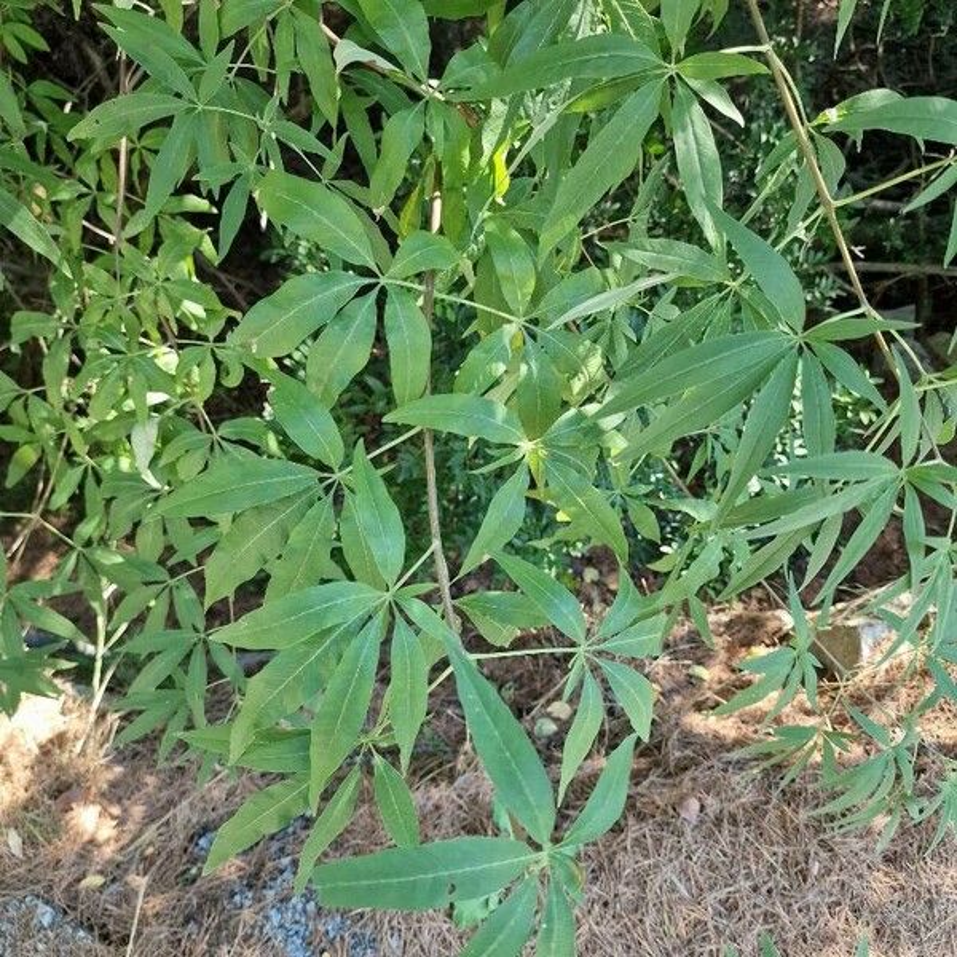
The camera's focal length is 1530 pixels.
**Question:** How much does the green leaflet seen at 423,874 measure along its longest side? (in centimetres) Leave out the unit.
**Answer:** 9.0

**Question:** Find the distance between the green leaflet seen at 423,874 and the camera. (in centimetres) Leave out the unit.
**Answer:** 61.6

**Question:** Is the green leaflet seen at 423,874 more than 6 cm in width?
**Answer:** nope

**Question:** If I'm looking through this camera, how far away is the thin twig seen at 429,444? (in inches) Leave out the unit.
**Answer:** 31.6

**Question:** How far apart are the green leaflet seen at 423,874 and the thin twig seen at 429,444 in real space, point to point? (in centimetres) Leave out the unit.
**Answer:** 25.7

